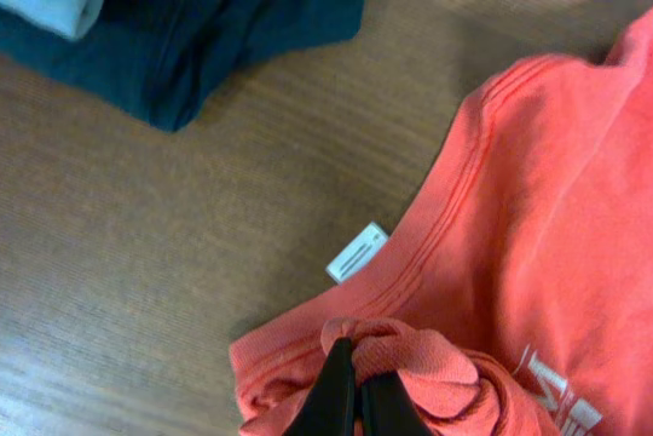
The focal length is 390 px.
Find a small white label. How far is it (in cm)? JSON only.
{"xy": [356, 252], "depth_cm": 20.5}
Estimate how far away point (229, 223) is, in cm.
20.2
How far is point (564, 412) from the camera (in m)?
0.196
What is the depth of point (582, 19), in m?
0.218
